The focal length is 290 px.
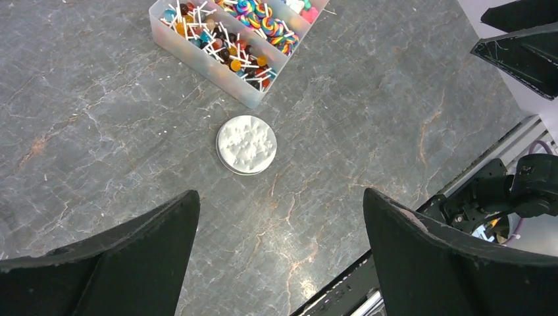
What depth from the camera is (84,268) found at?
0.063m

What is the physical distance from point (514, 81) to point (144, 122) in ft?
2.508

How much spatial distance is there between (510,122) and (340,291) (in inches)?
21.40

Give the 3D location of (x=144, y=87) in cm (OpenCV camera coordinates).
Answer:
(-18.2, -9.3, 36.9)

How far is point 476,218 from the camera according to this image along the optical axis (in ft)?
1.679

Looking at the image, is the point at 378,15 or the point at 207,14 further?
the point at 378,15

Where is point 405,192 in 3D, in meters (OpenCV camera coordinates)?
(0.207, 0.057, 0.480)

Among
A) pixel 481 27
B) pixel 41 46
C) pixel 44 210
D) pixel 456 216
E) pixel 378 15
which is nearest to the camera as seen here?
pixel 44 210

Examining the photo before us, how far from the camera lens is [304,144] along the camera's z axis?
17.05 inches

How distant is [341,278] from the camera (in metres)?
0.410

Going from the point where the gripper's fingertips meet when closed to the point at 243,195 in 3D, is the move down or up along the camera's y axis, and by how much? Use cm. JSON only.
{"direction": "down", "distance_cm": 3.0}

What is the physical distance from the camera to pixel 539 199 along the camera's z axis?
0.411 m

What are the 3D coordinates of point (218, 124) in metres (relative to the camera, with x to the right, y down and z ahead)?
(-0.090, -0.048, 0.393)

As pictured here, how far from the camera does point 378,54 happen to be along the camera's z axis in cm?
52.5

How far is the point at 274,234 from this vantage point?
1.275 feet

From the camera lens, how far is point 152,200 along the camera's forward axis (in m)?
0.346

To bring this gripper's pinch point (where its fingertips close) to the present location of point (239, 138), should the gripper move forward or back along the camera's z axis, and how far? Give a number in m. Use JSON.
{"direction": "forward", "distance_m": 0.239}

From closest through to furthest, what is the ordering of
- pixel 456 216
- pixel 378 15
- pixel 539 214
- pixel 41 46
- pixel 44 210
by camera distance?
1. pixel 44 210
2. pixel 41 46
3. pixel 539 214
4. pixel 456 216
5. pixel 378 15

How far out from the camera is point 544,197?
0.407 metres

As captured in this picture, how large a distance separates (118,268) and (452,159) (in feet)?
1.923

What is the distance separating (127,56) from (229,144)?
0.577 ft

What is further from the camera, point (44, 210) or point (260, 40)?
point (260, 40)

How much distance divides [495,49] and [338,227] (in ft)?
0.934

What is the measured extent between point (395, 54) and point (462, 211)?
313 mm

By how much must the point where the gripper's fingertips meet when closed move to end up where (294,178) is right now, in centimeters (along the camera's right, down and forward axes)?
(1.8, 1.0, 26.6)

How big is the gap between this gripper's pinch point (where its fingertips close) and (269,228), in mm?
251

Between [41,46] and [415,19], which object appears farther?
[415,19]
